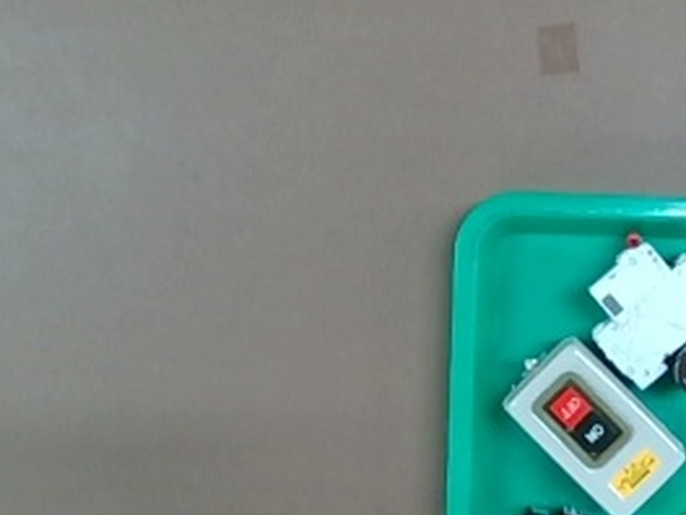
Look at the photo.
<question>What distance is the spot at (x=570, y=266) from the camera at (meters)?</question>
<answer>0.601 m.</answer>
<question>What's the distance to the spot at (x=453, y=282) from the camera position (meters)?</question>
<answer>0.614 m.</answer>
<question>What's the length of the vector from the spot at (x=248, y=388) to the spot at (x=375, y=401) (meters)?</question>
<answer>0.079 m.</answer>
<question>camera to the spot at (x=495, y=175) distance pls
(in meters)</question>
<answer>0.609 m.</answer>
<question>depth from camera for the spot at (x=658, y=490)
(in meters)</question>
<answer>0.597 m.</answer>
